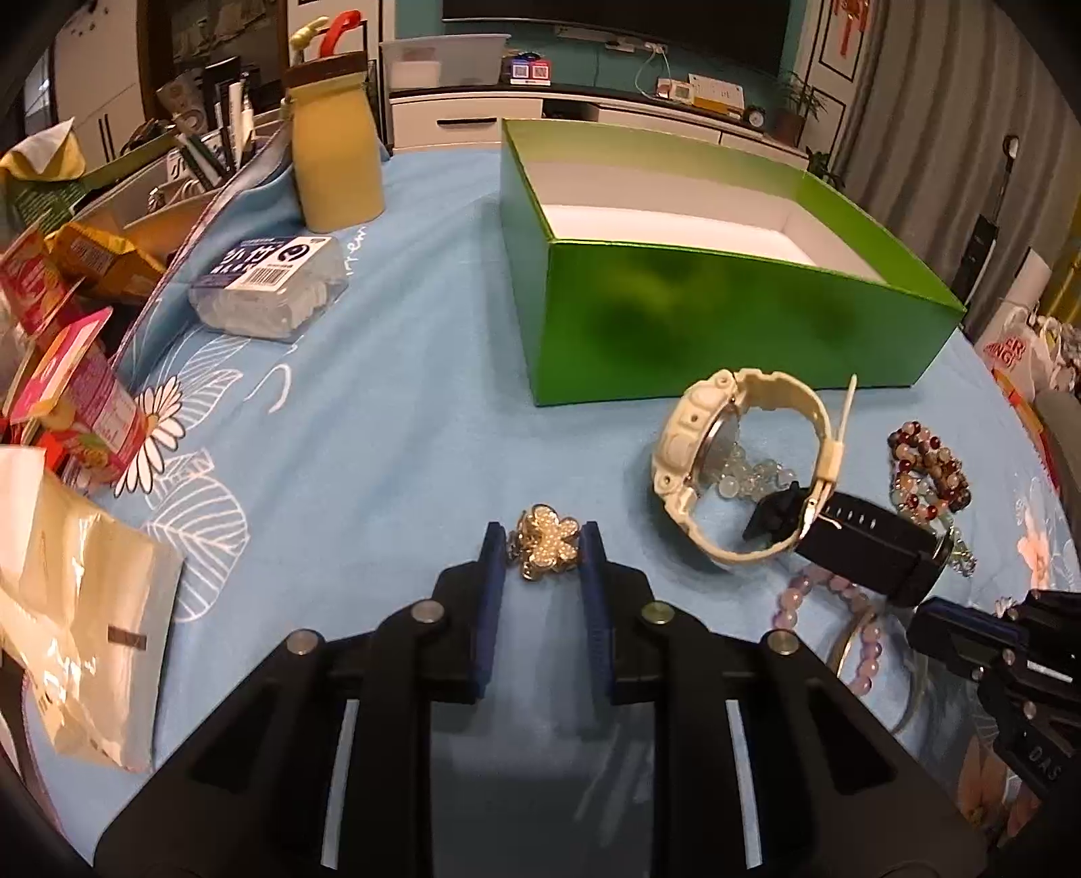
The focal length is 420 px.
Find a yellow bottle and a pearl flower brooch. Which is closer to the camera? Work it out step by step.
Yellow bottle: at (335, 163), depth: about 22.2 cm
Pearl flower brooch: at (546, 549), depth: about 12.2 cm
Comparison: 12.2 < 22.2
Answer: pearl flower brooch
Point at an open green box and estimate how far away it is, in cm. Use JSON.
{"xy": [730, 304], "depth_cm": 13.3}
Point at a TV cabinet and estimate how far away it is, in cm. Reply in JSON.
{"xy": [609, 109], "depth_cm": 132.2}
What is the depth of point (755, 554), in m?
0.111
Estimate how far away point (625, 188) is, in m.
0.280
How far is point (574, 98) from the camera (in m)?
1.275
